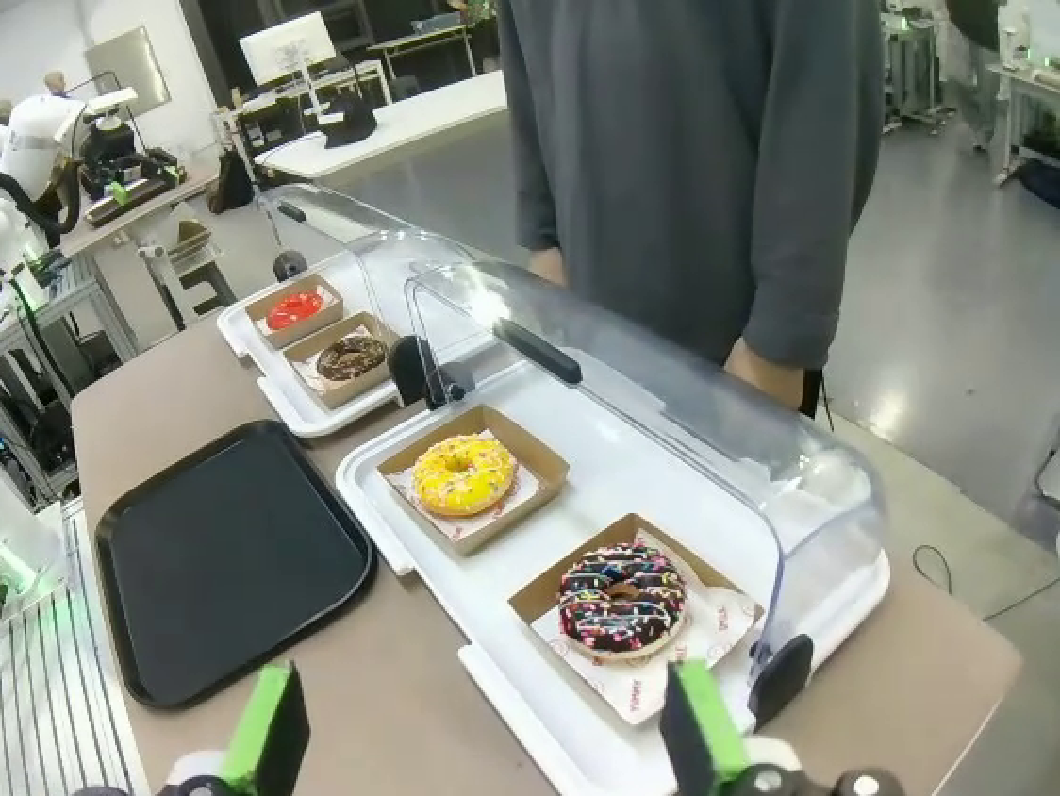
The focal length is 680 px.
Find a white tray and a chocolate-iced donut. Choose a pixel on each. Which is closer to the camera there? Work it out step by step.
White tray: pixel (604, 764), depth: about 40.2 cm
Chocolate-iced donut: pixel (621, 602), depth: about 45.5 cm
Compare the depths: 40.2 < 45.5
Closer: white tray
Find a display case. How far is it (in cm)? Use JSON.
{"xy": [566, 376], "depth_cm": 41.3}
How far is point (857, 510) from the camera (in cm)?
33.9
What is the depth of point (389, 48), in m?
4.397
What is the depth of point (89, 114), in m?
0.794
